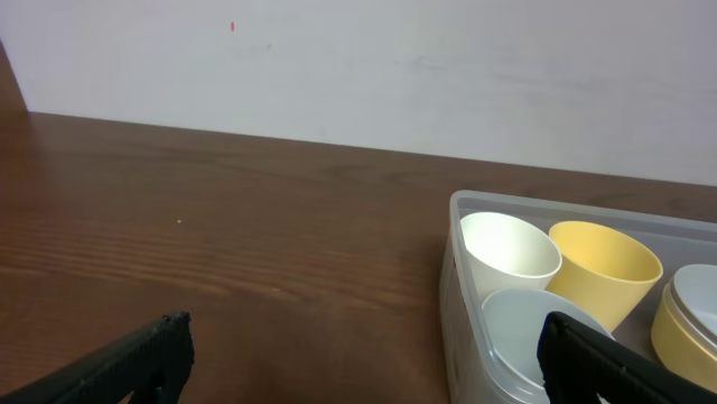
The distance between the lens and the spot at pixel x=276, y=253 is 0.369 m.
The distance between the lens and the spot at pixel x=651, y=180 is 0.627 m.
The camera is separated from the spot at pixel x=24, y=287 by 0.297 m.
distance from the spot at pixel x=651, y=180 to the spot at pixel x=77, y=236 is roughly 0.835 m
